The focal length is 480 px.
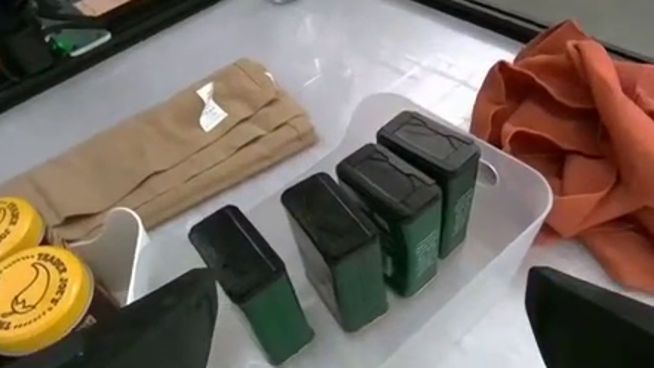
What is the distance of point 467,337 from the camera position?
0.939ft

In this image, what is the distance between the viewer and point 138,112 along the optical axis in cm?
48.2

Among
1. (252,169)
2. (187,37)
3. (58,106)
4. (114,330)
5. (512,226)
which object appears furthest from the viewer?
(187,37)

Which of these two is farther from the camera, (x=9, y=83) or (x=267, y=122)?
(x=9, y=83)

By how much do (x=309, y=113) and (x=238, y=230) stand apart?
0.713 ft

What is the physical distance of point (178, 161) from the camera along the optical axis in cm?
42.0

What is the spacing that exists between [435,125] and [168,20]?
0.438 m

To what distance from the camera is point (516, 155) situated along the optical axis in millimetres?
337

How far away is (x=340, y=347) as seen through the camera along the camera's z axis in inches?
11.42

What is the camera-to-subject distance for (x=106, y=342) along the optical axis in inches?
2.73

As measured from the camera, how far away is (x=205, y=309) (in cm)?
9.8

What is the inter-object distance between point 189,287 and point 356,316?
0.199 m

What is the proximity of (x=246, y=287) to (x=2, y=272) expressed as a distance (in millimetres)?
111

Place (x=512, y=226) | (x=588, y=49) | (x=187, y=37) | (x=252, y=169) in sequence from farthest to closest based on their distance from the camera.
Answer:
(x=187, y=37), (x=252, y=169), (x=588, y=49), (x=512, y=226)

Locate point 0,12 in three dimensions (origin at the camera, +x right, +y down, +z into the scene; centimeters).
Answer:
(-31.2, -16.3, 46.7)

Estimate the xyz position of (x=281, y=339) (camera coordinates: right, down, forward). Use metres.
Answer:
(-0.025, 0.086, 0.266)

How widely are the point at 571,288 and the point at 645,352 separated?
0.020 m

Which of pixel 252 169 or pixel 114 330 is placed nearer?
pixel 114 330

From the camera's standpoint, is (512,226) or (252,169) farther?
(252,169)

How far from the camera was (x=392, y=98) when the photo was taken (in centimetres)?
31.9

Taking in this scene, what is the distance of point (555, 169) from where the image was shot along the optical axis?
33.4 centimetres

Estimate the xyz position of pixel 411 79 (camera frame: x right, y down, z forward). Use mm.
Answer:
(81, -99, 463)

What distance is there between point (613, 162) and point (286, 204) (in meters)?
0.216
